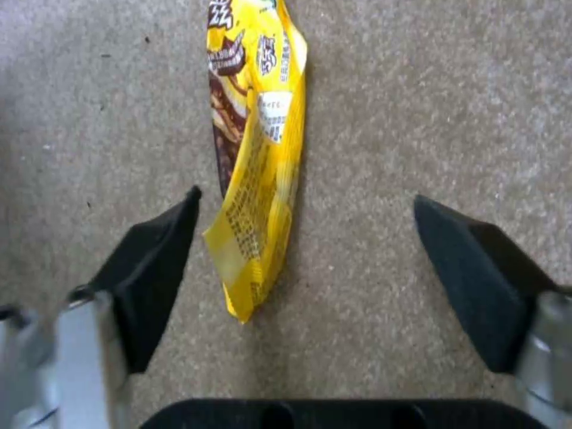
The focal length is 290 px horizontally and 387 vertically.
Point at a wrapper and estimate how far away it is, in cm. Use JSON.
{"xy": [256, 161], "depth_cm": 14.2}
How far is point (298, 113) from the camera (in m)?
0.178
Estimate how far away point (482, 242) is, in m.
0.092
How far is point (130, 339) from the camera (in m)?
0.079
